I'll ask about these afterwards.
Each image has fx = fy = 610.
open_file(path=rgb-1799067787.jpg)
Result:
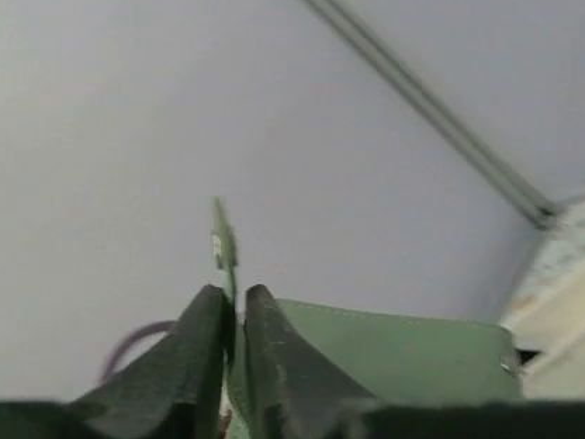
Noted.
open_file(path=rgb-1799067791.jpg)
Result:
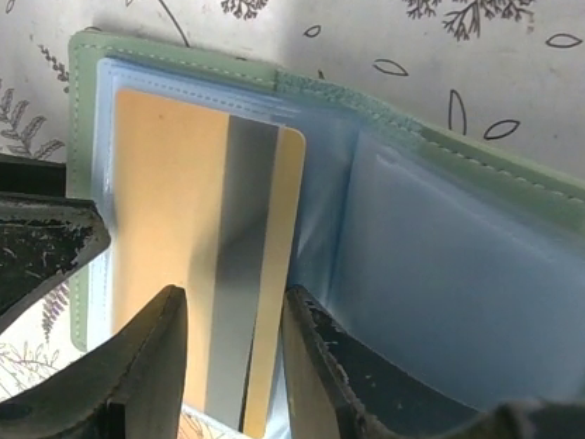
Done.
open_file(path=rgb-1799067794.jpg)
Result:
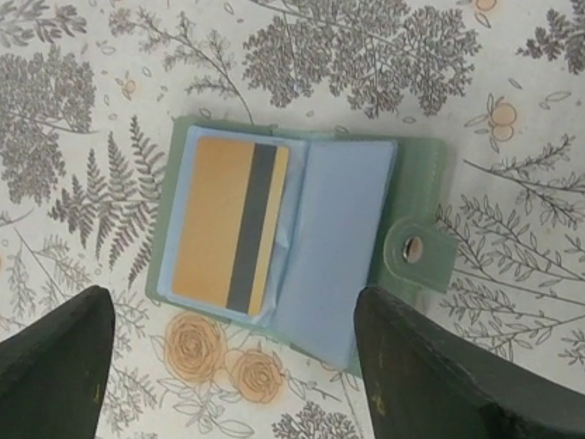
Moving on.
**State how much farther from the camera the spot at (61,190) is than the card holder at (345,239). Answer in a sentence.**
Relative to the card holder at (345,239), the spot at (61,190) is further back by 100mm.

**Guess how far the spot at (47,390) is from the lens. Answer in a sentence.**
Relative to the camera, the spot at (47,390) sits at a depth of 95mm.

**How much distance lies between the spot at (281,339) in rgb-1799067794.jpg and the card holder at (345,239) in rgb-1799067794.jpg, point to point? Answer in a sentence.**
Going straight from the spot at (281,339) in rgb-1799067794.jpg to the card holder at (345,239) in rgb-1799067794.jpg covers 61mm.

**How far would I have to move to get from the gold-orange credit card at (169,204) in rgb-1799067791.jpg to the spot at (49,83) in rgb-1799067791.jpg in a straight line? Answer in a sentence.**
The 3D distance between the gold-orange credit card at (169,204) in rgb-1799067791.jpg and the spot at (49,83) in rgb-1799067791.jpg comes to 58mm.

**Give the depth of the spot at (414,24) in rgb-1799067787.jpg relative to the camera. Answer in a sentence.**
The picture puts the spot at (414,24) in rgb-1799067787.jpg at a depth of 869mm.

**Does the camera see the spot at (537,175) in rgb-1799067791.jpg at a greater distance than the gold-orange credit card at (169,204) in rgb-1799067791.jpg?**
No

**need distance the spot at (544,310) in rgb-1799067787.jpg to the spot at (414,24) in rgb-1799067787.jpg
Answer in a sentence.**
The distance separating the spot at (544,310) in rgb-1799067787.jpg and the spot at (414,24) in rgb-1799067787.jpg is roughly 429mm.

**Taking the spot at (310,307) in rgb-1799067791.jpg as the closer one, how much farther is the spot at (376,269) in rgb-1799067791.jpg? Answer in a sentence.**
Relative to the camera, the spot at (376,269) in rgb-1799067791.jpg is deeper than the spot at (310,307) in rgb-1799067791.jpg by 21mm.

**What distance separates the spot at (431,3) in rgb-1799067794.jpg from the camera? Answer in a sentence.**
Looking through the camera, the spot at (431,3) in rgb-1799067794.jpg is about 290mm away.

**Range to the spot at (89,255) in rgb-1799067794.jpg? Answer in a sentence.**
From where the picture was taken, the spot at (89,255) in rgb-1799067794.jpg is about 363mm away.

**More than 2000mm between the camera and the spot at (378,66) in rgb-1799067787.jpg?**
No

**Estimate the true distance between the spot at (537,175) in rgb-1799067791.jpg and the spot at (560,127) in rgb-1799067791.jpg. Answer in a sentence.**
The distance separating the spot at (537,175) in rgb-1799067791.jpg and the spot at (560,127) in rgb-1799067791.jpg is roughly 10mm.

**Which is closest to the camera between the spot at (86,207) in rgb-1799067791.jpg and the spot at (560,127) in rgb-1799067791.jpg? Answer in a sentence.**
Comparing the spot at (86,207) in rgb-1799067791.jpg with the spot at (560,127) in rgb-1799067791.jpg, the nearer to the camera is the spot at (560,127) in rgb-1799067791.jpg.

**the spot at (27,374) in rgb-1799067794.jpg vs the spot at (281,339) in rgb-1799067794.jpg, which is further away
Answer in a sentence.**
In terms of distance to the camera, between the spot at (27,374) in rgb-1799067794.jpg and the spot at (281,339) in rgb-1799067794.jpg the larger belongs to the spot at (281,339) in rgb-1799067794.jpg.

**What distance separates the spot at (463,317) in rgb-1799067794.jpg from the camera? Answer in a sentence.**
The picture puts the spot at (463,317) in rgb-1799067794.jpg at a depth of 272mm.

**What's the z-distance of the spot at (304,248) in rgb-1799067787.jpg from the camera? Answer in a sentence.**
The scene depth at the spot at (304,248) in rgb-1799067787.jpg is 849mm.

